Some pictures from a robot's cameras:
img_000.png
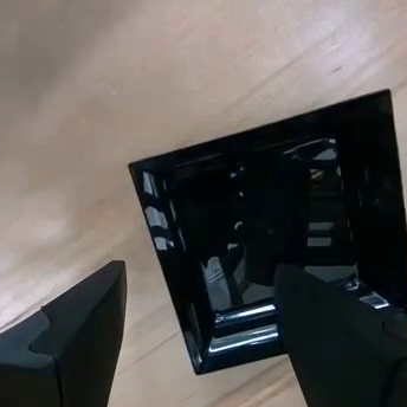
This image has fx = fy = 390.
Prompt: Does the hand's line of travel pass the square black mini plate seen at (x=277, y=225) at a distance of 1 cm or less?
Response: No.

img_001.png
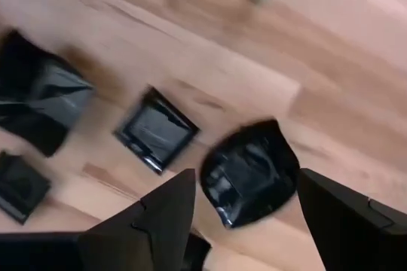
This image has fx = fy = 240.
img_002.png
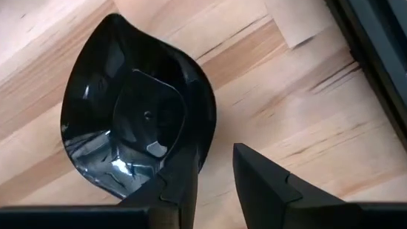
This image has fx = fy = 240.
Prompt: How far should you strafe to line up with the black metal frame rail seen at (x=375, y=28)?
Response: Right by 7.2 cm.

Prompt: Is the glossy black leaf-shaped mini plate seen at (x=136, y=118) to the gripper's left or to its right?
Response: Left.

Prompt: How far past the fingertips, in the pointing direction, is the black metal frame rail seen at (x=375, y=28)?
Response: 1.9 cm.

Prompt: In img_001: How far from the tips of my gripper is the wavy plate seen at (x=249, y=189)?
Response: 12.4 cm.

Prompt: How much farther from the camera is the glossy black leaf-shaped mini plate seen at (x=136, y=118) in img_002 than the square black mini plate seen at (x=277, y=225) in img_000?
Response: 3.2 cm.

